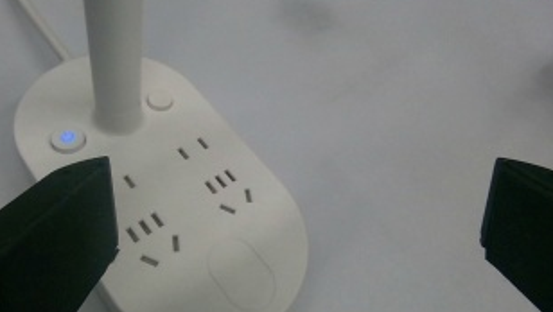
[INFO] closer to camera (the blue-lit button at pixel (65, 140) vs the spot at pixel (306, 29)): the blue-lit button at pixel (65, 140)
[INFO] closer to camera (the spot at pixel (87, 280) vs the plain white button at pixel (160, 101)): the spot at pixel (87, 280)
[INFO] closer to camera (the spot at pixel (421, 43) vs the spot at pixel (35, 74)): the spot at pixel (35, 74)
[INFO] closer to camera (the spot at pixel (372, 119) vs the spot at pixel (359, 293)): the spot at pixel (359, 293)
